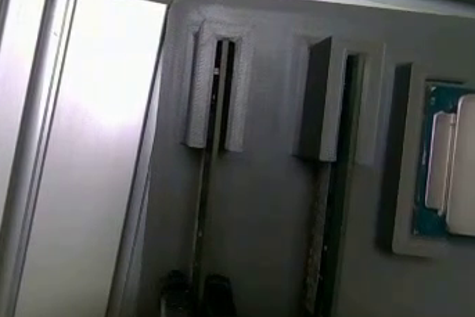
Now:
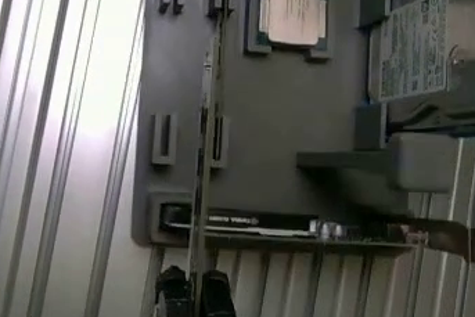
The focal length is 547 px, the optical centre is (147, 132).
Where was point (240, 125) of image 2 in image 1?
out of view
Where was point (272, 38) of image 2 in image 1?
[454, 225]
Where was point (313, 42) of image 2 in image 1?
out of view
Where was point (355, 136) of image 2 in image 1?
out of view
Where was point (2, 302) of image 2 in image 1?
out of view
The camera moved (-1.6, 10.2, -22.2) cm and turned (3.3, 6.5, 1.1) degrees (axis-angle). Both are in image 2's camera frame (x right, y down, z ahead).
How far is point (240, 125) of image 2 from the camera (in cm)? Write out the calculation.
In image 1: out of view, so can't triangulate
Depth by eye ≈ 39.2 cm
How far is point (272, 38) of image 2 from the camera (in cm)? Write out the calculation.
In image 1: (454, 225)
Lens distortion: small
Corrected for the turn = (454, 225) rotated by (-3.3, -6.5, -1.1) degrees = (382, 247)
Shift in y = 247 − 38 = 209 px
Pixels from centre = 247 − 132 = 115 px
Depth = (focal length × move down − pixels from centre × move ahead) ÷ shift = (547 × 10.2 − 115 × (-22.2)) ÷ 209 = (5579.4 − (-2553)) ÷ 209 = 8132.4 ÷ 209 = 38.9 cm
